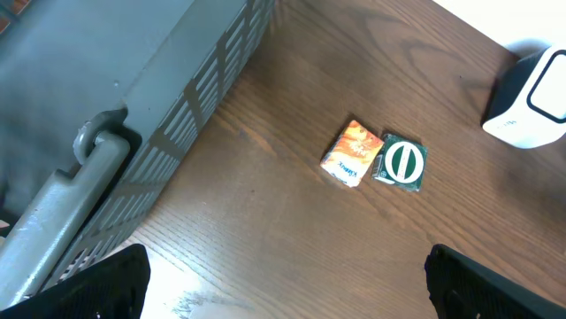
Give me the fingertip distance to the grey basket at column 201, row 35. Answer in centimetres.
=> 15.1 cm
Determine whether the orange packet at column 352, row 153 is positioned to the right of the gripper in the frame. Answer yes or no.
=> yes
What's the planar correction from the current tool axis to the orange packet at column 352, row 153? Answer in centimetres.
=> right 8.6 cm, down 8.3 cm
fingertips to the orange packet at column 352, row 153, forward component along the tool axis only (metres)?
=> 0.266 m
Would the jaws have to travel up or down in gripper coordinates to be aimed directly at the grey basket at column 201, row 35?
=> up
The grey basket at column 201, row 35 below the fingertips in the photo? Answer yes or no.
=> no
